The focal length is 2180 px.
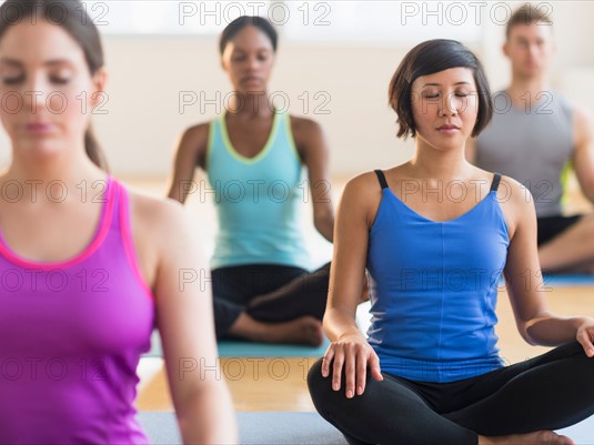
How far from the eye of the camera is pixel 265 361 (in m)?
5.96

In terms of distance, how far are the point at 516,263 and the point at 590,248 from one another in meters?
3.73

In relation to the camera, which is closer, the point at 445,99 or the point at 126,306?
the point at 126,306

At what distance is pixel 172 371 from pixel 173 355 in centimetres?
3

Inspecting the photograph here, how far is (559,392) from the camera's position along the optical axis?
4.05 m

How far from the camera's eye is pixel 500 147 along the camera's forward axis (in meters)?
7.93

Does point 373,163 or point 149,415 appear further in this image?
point 373,163

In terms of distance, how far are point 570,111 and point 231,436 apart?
5715mm

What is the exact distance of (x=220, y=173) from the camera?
6499 millimetres

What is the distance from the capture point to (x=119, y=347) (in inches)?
102

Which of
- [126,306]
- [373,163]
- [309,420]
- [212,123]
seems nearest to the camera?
[126,306]

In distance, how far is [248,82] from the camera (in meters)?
6.42

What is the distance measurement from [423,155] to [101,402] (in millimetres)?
1807

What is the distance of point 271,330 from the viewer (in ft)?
20.4

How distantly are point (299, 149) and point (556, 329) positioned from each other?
2514mm

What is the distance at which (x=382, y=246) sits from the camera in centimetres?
424

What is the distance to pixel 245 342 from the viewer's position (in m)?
6.27

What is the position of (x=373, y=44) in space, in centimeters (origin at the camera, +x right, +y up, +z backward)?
(49, 114, -1406)

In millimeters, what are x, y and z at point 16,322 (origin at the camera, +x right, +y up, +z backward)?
(-326, -116, -2536)

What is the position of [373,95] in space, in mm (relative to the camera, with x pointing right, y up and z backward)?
(494, 816, -14080)

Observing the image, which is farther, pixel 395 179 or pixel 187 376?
pixel 395 179

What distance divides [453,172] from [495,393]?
48 cm

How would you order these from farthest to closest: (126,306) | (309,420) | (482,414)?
(309,420) > (482,414) > (126,306)
